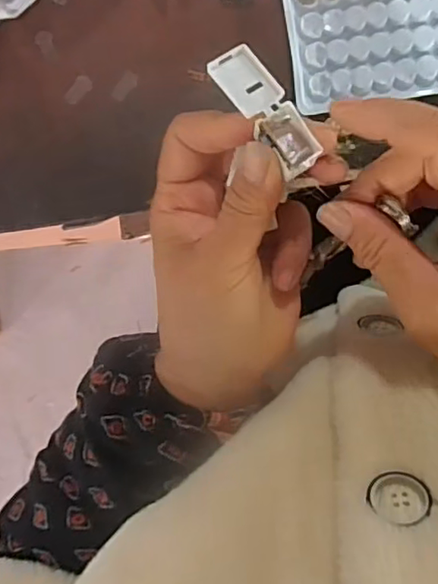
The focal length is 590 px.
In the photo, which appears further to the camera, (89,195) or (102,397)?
(89,195)

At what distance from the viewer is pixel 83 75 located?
334 millimetres

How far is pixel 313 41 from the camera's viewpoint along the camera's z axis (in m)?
0.305

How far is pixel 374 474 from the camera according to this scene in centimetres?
24.1

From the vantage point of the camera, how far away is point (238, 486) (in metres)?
0.252

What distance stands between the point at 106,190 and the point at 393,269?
187 millimetres

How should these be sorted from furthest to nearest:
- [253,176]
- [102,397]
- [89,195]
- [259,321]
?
[89,195] → [102,397] → [259,321] → [253,176]

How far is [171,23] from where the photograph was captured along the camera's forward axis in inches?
12.59

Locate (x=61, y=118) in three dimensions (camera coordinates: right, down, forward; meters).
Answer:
(-0.087, -0.099, 0.339)

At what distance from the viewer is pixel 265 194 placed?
233 mm

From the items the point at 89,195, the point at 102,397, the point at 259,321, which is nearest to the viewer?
the point at 259,321

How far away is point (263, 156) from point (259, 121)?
14mm

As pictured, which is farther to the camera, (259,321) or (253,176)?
(259,321)

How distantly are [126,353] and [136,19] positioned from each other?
0.183 meters

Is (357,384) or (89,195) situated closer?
(357,384)

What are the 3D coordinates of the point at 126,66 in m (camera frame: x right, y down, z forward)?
(-0.050, -0.127, 0.330)

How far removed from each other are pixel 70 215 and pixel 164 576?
0.670 ft

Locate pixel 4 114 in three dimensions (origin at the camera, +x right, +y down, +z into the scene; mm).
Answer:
(-119, -101, 343)

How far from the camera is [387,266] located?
22.5cm

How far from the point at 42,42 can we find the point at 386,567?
31.0 centimetres

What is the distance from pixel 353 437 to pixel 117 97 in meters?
0.223

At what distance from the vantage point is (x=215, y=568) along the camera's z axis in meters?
0.228

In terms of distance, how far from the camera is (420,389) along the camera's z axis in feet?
0.818
